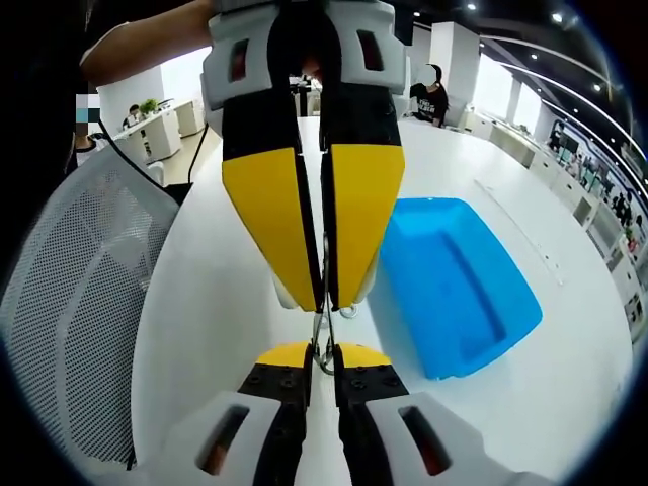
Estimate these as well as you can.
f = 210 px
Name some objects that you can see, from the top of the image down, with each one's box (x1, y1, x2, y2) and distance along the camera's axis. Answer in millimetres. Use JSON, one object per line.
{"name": "white desk", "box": [172, 100, 205, 138], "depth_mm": 2634}
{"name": "white desk", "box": [114, 108, 181, 160], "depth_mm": 1995}
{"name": "blue plastic tray", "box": [381, 198, 542, 379], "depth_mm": 178}

